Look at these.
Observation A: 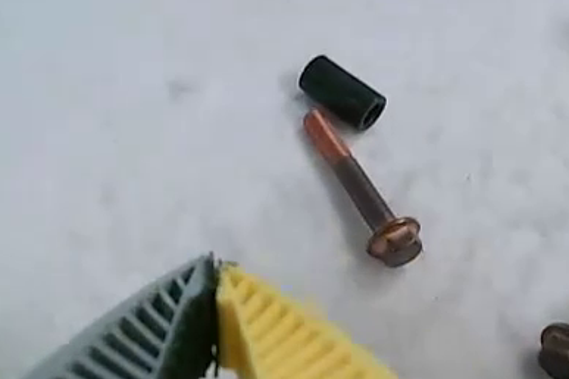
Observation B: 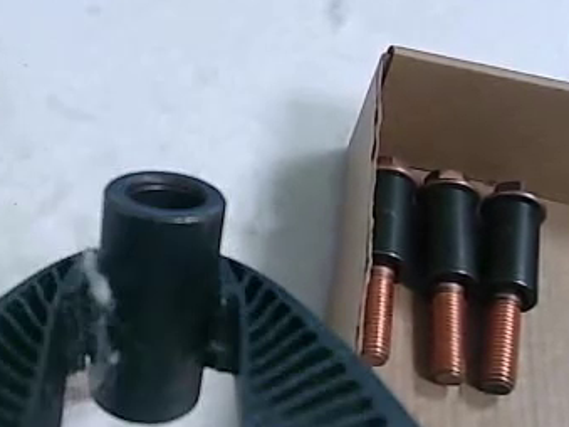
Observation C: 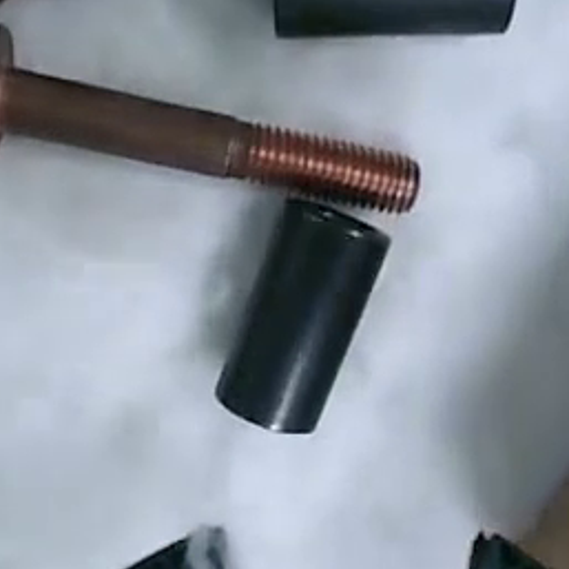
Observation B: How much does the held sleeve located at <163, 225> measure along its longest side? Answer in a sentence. It's about 4.4cm long.
